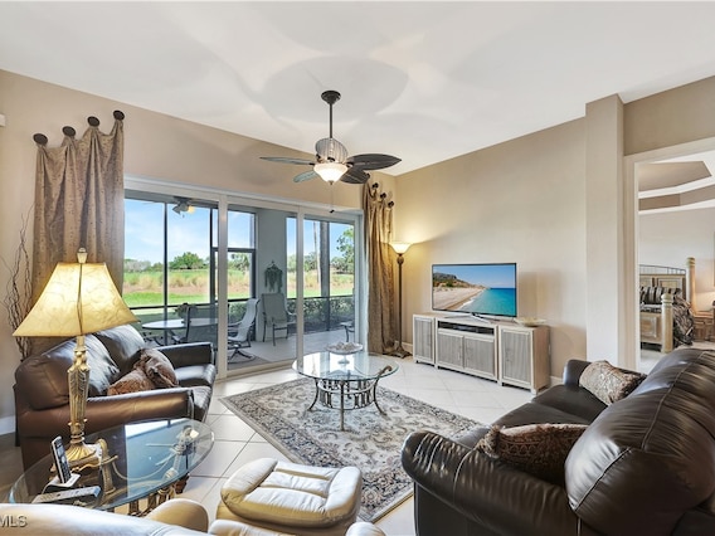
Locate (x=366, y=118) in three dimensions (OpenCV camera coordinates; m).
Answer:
(0.09, -1.59, 3.60)

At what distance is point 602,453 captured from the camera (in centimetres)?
97

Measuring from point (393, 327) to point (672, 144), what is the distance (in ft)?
12.6

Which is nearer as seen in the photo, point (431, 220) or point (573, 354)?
point (573, 354)

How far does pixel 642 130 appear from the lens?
10.8 ft

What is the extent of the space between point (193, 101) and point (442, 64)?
7.65 ft

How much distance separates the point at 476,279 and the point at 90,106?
4590mm

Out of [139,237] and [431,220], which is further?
[431,220]

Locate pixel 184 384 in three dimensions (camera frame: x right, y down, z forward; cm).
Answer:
(-136, 91, 256)

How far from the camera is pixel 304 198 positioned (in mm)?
4626

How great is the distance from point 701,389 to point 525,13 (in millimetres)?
2277

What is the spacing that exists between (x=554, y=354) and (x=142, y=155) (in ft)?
16.2

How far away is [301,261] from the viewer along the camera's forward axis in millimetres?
4775

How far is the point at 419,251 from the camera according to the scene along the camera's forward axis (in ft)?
17.6

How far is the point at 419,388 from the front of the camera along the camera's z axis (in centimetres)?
383

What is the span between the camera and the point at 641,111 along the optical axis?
331cm

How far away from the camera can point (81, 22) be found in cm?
218

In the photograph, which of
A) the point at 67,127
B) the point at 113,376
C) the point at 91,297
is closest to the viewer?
the point at 91,297

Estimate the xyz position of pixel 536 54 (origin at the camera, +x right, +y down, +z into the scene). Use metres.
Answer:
(1.36, -1.62, 2.63)

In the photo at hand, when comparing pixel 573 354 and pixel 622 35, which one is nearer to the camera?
pixel 622 35

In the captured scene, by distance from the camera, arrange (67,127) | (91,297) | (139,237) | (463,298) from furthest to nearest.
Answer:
(463,298) > (139,237) > (67,127) > (91,297)

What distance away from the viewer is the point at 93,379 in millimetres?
1959

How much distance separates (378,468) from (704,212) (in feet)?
27.5
